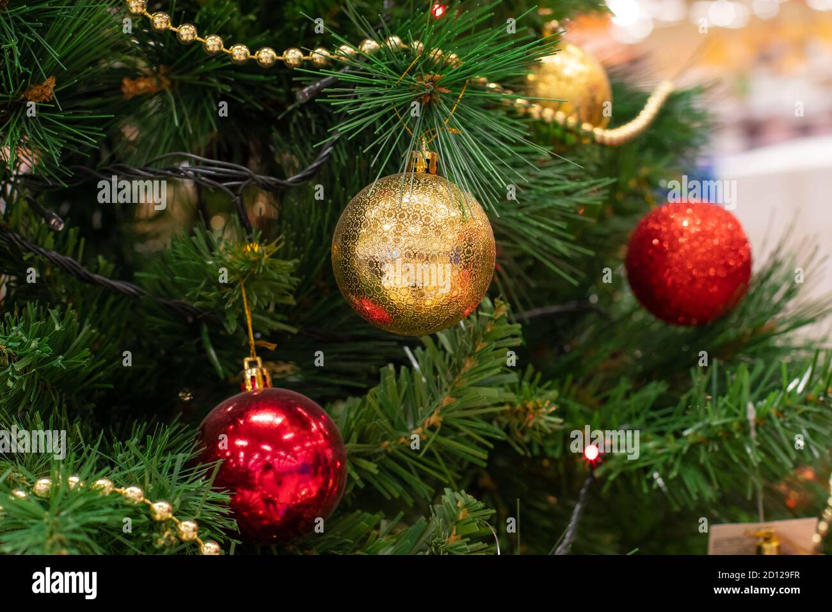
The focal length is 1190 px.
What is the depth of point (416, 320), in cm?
45.6
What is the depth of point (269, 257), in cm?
48.0
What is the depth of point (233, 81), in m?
0.520
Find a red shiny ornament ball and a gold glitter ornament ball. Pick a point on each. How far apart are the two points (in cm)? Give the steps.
Red shiny ornament ball: at (275, 461), depth: about 45.1 cm
Gold glitter ornament ball: at (413, 254), depth: about 44.7 cm
Difference across the image: about 9.4 cm
Depth difference = 45.1 - 44.7 = 0.4 cm
Total distance = sqrt(difference across the image^2 + depth difference^2) = sqrt(9.4^2 + 0.4^2) = 9.4 cm
